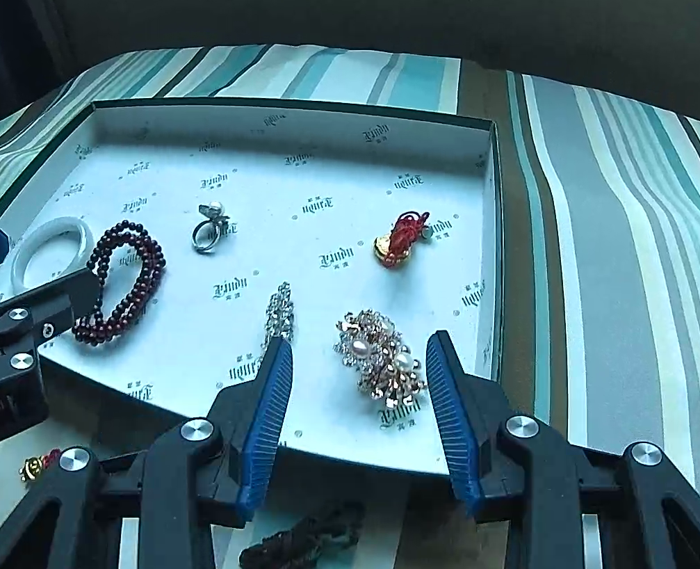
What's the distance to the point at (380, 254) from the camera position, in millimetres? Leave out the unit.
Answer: 229
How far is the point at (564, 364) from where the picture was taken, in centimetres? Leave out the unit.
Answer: 18.8
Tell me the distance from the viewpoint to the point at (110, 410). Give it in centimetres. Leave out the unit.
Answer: 18.3
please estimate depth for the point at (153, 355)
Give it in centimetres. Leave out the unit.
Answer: 20.1
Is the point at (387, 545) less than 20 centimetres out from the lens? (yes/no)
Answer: yes
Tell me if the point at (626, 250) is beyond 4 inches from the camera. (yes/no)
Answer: yes
